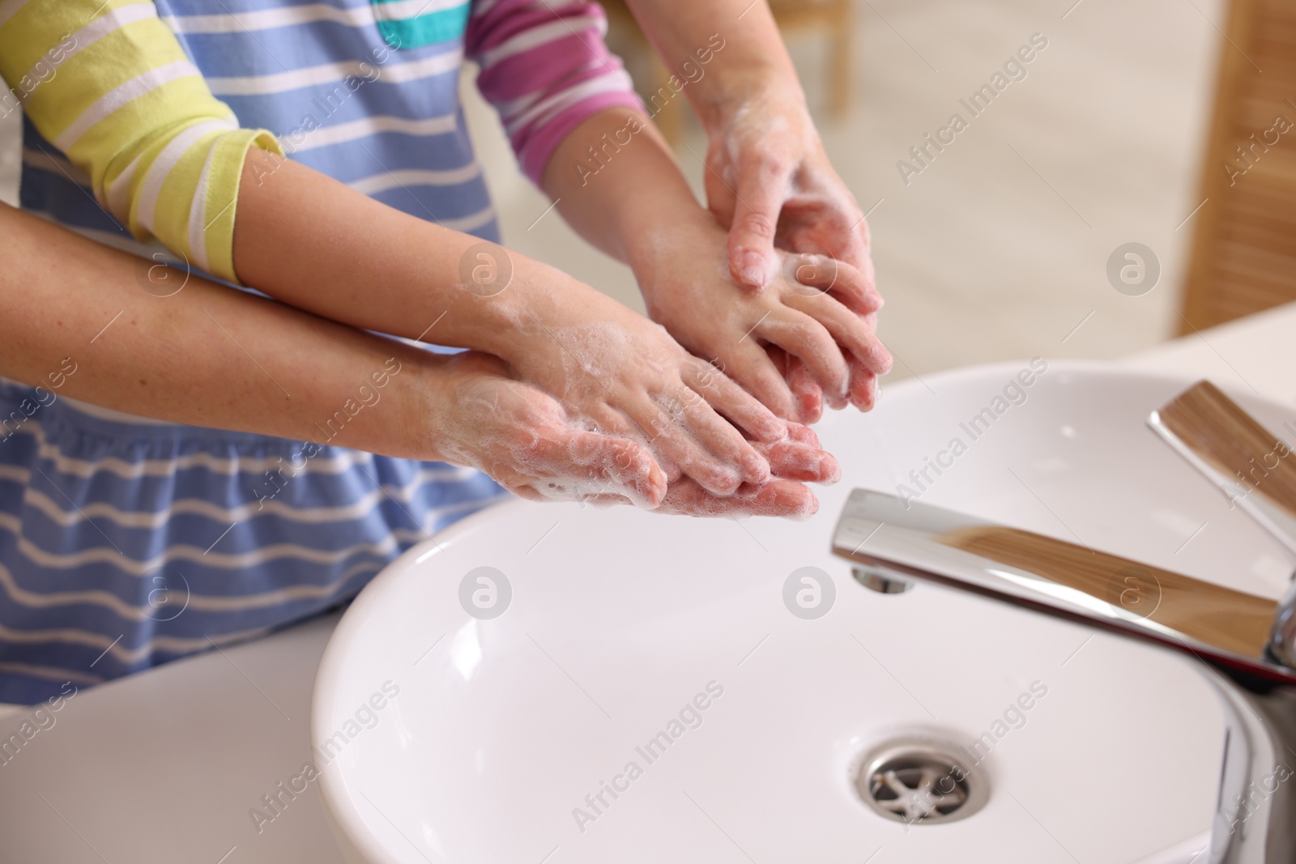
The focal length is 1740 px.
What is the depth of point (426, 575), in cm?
82.7
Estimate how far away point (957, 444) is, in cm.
95.5
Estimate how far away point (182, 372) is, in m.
0.769
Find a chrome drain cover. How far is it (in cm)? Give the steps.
Position in the image: (920, 783)
Edges: (857, 772), (988, 793)
Size in the image = √((988 - 857)² + (793 - 772)²) = 133 px
Physical size ≈ 6.3 cm
Depth = focal length · physical size / size in the image = 1740 · 6.3 / 133 = 82.4 cm
